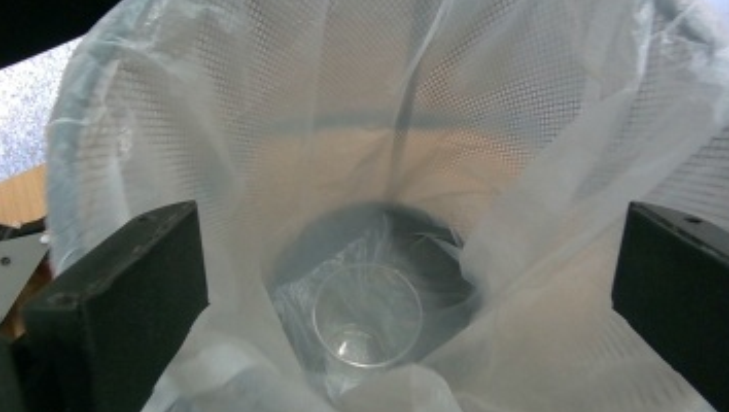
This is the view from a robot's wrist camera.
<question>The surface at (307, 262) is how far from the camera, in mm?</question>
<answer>about 381 millimetres</answer>
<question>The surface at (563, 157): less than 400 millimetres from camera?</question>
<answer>yes</answer>
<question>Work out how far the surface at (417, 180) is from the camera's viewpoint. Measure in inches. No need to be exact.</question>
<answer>about 14 inches</answer>
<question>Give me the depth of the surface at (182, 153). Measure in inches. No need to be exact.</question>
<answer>about 8 inches</answer>
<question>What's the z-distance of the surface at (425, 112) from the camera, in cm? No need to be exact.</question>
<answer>about 29 centimetres</answer>
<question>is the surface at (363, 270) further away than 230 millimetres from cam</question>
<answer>yes</answer>
